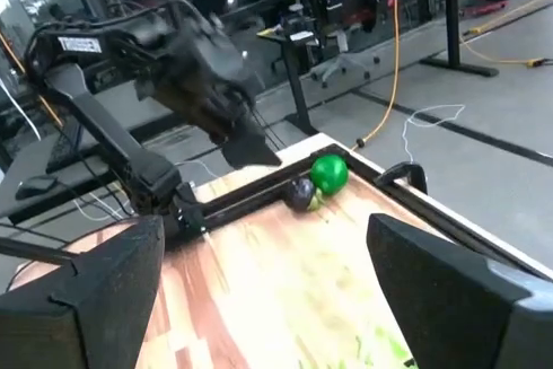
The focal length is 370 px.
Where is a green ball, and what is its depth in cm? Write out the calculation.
Position in the image: (327, 173)
Endpoints: (316, 160), (342, 186)
Size in the image = √((342 − 316)² + (186 − 160)²) = 37 px
True size ≈ 6.4 cm
Depth = focal length × true size ÷ size in the image = 370 × 6.4 ÷ 37 = 64.0 cm
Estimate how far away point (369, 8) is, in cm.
225.6
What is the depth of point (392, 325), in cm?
42.2
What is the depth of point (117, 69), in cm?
50.1
